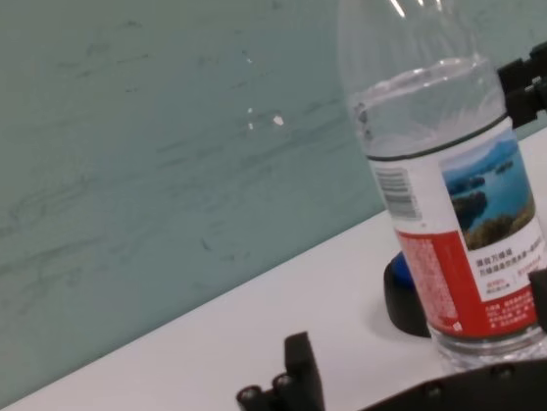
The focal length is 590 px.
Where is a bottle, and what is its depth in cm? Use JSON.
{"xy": [425, 106], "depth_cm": 23.3}
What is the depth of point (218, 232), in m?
0.52
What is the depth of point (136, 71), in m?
0.48
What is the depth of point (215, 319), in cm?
48.5
